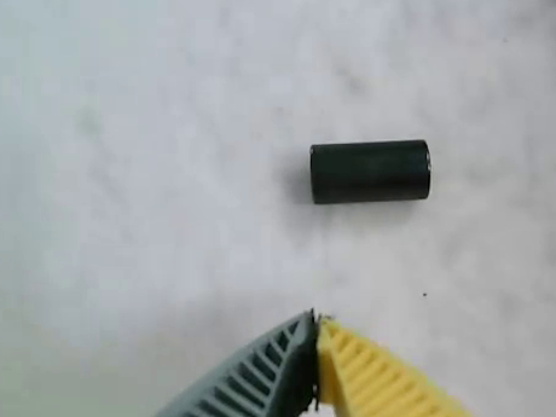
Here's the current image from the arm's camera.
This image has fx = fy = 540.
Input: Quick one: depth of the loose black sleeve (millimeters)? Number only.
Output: 152
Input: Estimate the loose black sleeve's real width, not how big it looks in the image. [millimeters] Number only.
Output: 16
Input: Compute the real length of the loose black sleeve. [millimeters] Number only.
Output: 34
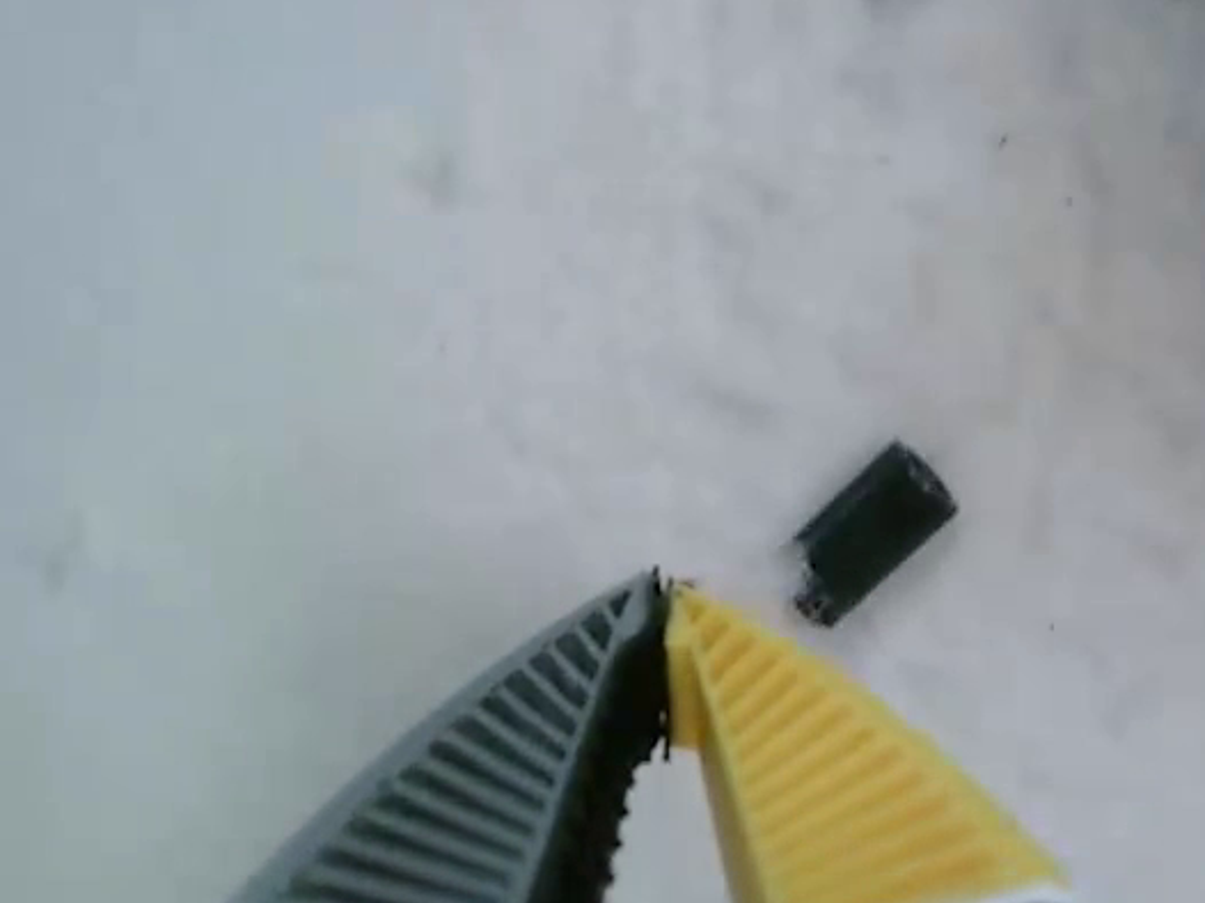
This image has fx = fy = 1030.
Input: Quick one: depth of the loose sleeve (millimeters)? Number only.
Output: 187
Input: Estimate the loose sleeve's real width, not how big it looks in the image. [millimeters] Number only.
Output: 18
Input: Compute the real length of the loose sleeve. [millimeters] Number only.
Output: 35
